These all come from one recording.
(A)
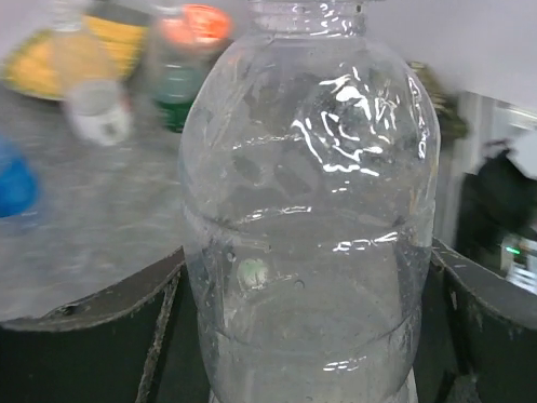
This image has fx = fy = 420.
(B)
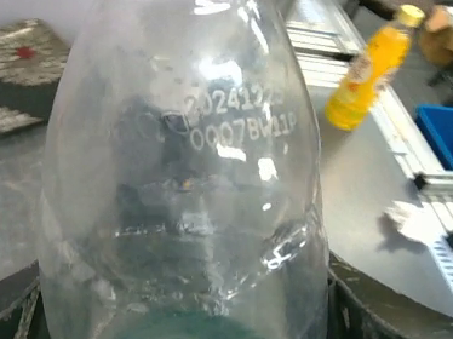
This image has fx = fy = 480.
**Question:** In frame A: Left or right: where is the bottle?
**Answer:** Left

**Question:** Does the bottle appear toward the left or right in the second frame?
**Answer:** Right

